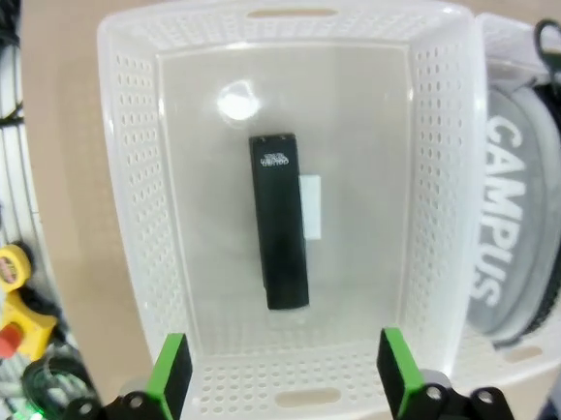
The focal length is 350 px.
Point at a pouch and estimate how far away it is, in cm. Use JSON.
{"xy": [515, 251], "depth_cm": 22.2}
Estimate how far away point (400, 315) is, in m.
0.302
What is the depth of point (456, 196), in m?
0.210
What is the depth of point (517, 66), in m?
0.229
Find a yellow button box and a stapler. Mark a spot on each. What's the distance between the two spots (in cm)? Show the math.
Yellow button box: pixel (12, 310), depth ≈ 37.0 cm
Stapler: pixel (279, 222), depth ≈ 21.9 cm
Difference across the image ≈ 37.5 cm
Depth difference = 37.0 - 21.9 = 15.1 cm
Total distance = √(difference across the image² + depth difference²) = √(37.5² + 15.1²) = 40.4 cm
